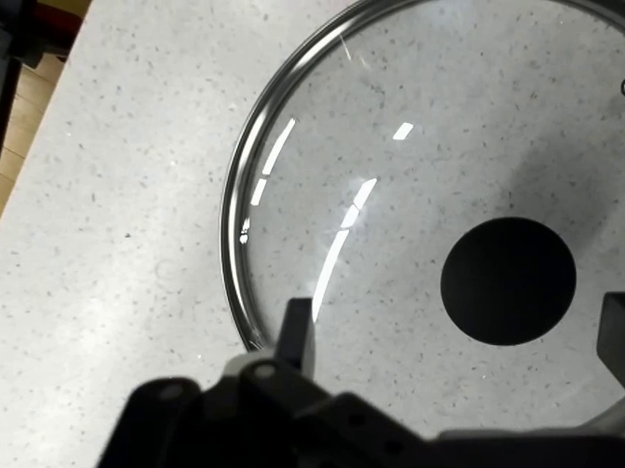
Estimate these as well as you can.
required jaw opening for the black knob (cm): 5.8
